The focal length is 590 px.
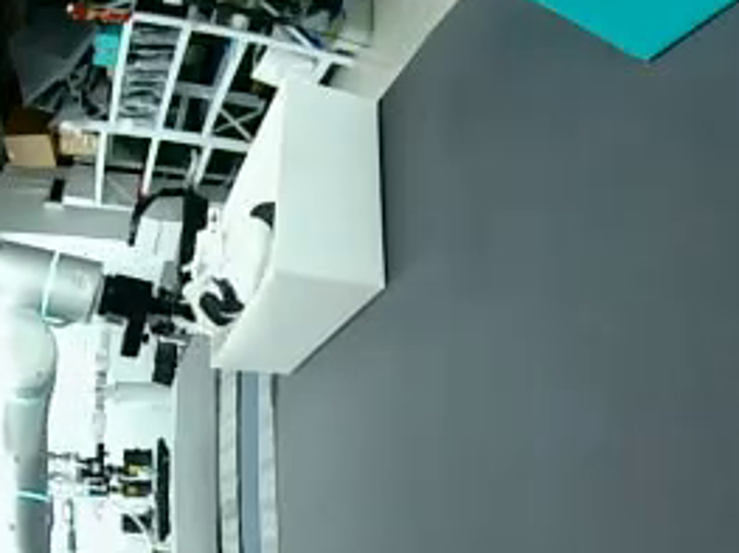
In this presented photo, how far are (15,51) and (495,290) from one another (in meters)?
3.684

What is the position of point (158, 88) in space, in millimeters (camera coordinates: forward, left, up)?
(3725, 1434, 1330)

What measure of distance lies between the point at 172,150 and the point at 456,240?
479.1cm

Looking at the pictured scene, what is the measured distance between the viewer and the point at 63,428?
4.325m

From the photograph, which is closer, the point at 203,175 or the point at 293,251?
the point at 293,251

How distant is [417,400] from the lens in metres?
0.600

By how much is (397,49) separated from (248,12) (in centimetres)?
97.4

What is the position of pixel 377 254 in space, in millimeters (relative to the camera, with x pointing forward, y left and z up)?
(726, -10, 28)

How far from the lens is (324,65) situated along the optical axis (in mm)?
3677

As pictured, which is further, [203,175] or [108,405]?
[203,175]

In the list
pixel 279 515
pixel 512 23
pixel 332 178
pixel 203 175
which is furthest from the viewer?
pixel 203 175

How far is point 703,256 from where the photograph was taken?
0.316m

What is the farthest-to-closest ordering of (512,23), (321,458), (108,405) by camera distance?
(108,405), (321,458), (512,23)

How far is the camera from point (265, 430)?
1106 mm

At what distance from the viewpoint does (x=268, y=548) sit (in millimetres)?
1040

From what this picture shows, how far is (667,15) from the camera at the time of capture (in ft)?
1.105

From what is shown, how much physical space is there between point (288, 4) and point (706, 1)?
337.9cm

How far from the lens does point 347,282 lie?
69.0 cm

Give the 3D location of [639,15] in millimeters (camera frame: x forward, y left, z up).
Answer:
(341, -170, 186)

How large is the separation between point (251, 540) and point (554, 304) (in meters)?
1.085

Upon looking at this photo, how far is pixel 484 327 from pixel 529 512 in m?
0.169

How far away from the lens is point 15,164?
4.858 metres

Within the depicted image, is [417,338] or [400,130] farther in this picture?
[400,130]
